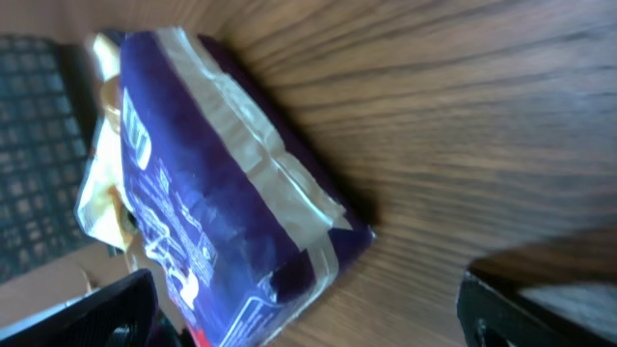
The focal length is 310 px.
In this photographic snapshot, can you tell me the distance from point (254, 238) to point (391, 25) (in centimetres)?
7.6

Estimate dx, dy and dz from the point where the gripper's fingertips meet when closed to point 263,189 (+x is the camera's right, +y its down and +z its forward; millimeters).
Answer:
(-14, -29, 14)

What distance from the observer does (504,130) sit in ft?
0.250

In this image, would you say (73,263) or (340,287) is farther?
(73,263)

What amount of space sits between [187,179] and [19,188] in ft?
1.711

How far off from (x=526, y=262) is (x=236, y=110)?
10.6 cm

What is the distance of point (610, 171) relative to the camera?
6.4 cm

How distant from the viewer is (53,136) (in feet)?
1.613

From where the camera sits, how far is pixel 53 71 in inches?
19.63

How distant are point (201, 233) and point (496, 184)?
9.1 cm

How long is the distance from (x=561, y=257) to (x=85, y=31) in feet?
1.659

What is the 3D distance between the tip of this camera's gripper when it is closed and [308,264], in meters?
0.007

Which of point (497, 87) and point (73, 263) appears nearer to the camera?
point (497, 87)

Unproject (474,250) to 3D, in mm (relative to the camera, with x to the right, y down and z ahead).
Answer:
(50, 23, 91)

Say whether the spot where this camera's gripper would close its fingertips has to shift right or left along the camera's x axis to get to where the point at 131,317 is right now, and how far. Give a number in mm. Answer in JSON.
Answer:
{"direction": "left", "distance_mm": 46}

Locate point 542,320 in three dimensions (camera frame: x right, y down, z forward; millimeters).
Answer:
(49, 30, 64)

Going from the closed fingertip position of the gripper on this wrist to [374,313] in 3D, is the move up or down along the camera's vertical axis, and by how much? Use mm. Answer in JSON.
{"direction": "down", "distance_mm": 26}

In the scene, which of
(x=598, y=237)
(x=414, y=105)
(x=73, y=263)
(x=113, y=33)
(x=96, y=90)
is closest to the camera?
(x=598, y=237)

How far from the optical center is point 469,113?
3.20 inches

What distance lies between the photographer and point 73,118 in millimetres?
515

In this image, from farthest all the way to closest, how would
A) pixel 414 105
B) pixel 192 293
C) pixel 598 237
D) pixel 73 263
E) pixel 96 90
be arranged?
pixel 73 263, pixel 96 90, pixel 192 293, pixel 414 105, pixel 598 237

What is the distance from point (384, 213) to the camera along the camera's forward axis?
0.370ft

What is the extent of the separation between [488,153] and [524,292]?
39 mm

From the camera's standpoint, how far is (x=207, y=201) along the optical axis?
4.10 inches

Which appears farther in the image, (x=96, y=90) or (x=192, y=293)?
(x=96, y=90)

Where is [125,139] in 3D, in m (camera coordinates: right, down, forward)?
(-0.080, -0.015, 0.138)

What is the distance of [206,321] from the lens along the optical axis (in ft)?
0.410
